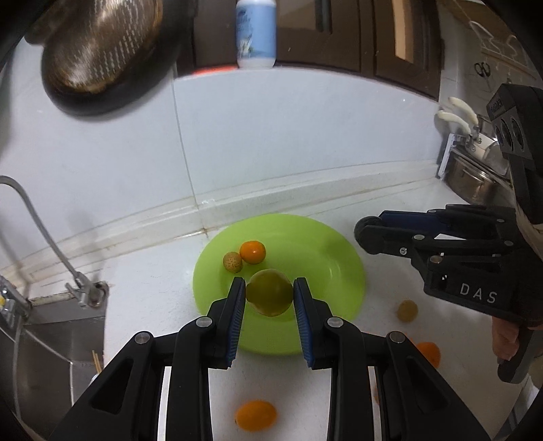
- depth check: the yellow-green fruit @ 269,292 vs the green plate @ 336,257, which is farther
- The green plate
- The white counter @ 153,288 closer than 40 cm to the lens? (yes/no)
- Yes
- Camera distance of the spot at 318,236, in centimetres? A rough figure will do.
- 30 cm
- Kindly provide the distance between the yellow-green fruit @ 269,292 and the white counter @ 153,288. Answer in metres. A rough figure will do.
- 0.23 m
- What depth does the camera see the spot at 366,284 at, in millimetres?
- 254 mm
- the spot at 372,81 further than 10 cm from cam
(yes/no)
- Yes
